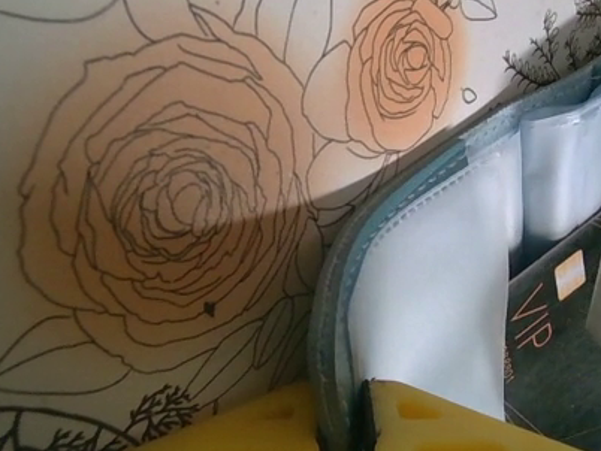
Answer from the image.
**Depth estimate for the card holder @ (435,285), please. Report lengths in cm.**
10.4

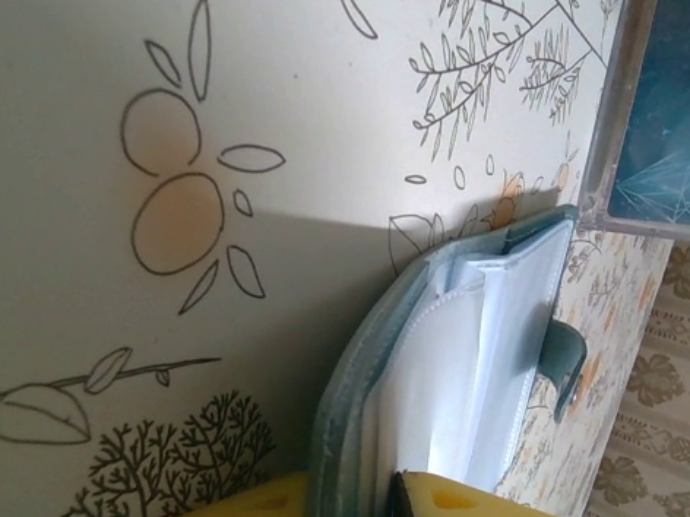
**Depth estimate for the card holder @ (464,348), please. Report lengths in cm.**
12.6

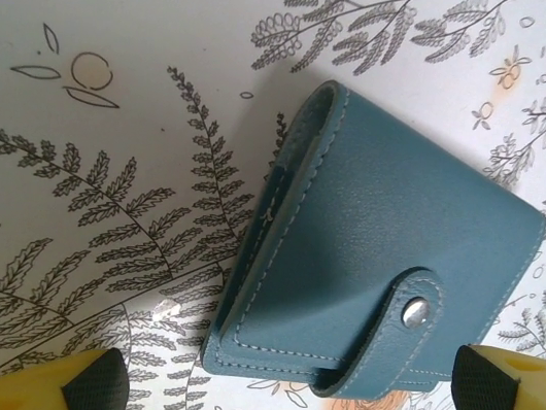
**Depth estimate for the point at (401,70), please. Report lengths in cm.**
11.4

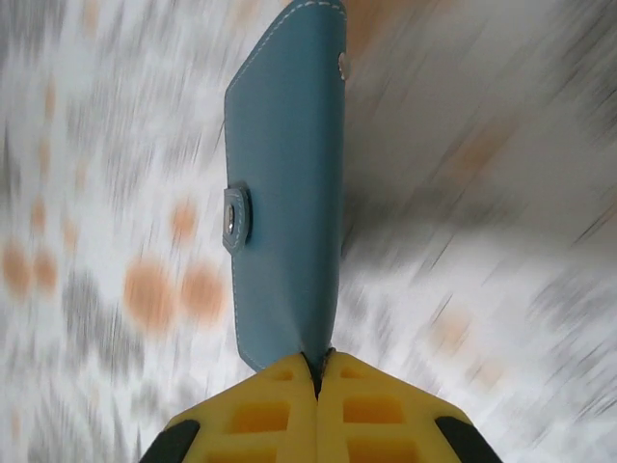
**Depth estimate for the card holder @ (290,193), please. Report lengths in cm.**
9.8

